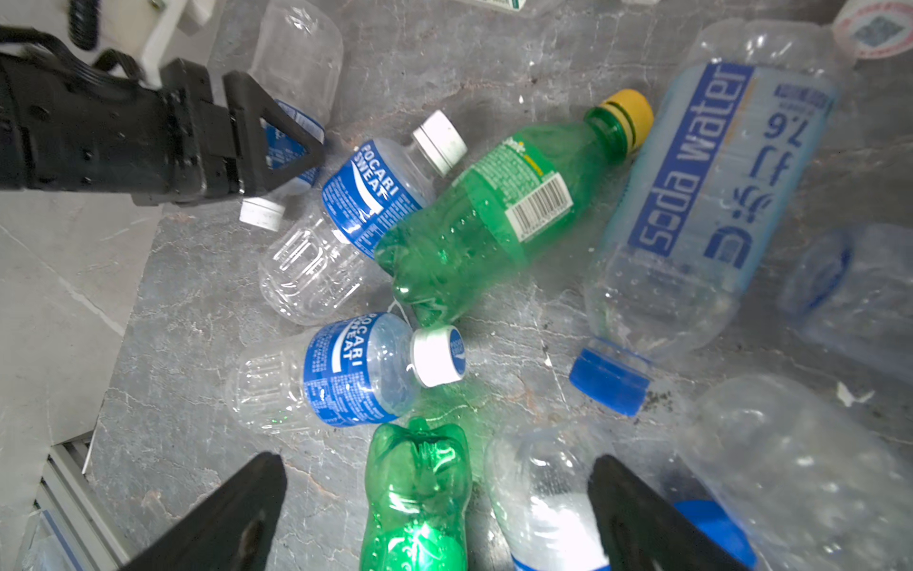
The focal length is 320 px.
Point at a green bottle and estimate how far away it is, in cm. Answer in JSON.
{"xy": [518, 199], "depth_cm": 15.5}
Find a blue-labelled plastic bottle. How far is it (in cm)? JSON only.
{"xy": [730, 145], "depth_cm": 12.4}
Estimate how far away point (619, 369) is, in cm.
14.4
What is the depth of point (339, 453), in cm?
24.8
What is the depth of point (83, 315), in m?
0.415
